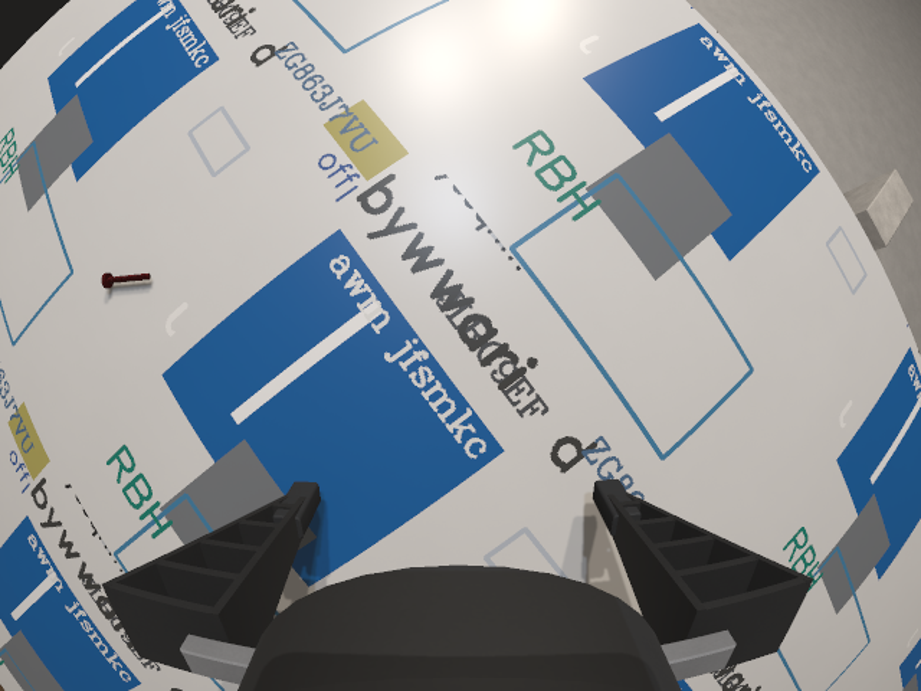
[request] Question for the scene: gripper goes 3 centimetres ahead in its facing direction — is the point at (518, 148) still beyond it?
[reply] yep
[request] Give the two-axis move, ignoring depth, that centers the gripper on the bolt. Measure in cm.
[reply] left: 14.3 centimetres; up: 7.9 centimetres
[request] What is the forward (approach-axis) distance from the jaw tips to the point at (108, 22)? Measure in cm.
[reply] 7.7 centimetres
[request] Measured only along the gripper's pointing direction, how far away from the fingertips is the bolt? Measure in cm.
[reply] 2.5 centimetres
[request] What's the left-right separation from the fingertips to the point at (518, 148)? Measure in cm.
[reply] right: 2.6 centimetres
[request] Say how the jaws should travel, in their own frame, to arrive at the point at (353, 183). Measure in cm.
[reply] left: 4.1 centimetres; up: 11.1 centimetres; forward: 4.3 centimetres
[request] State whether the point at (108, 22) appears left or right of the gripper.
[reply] left
